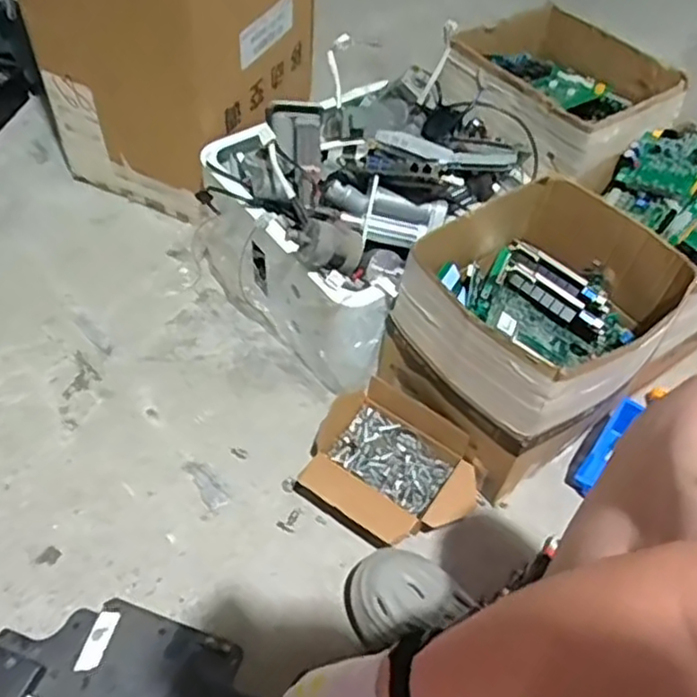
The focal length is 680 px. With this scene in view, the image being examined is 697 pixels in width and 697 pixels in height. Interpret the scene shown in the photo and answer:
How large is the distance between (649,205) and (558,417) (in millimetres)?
380

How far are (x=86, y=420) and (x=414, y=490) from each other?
47.1cm

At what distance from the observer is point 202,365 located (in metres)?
1.036

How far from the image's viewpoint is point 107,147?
1136 mm

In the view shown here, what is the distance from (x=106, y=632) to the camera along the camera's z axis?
711mm

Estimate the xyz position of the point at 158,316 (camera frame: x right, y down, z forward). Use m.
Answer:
(-0.303, -0.051, 1.083)

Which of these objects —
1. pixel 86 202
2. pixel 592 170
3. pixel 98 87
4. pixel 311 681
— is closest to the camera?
pixel 311 681

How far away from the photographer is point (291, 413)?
99.1 cm

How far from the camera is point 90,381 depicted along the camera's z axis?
100.4 cm

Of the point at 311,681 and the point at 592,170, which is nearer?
the point at 311,681

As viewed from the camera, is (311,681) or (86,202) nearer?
(311,681)

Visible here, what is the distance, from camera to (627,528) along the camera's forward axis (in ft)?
1.422

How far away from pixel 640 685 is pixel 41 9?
3.592 feet

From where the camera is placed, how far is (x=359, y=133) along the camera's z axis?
94.5 cm

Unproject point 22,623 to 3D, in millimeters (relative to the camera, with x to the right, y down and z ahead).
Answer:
(-379, 321, 793)

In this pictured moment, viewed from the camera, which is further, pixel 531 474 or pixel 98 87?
pixel 98 87

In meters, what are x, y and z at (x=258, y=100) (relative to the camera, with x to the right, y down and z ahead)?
(-0.148, -0.407, 1.119)

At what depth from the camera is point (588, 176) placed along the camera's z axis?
96.6cm

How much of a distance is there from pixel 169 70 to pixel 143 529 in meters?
0.640

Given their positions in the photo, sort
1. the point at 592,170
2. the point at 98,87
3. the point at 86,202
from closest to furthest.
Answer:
the point at 592,170
the point at 98,87
the point at 86,202

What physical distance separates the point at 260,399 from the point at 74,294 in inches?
14.22

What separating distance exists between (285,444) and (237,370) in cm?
15.3

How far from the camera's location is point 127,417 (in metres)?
0.973
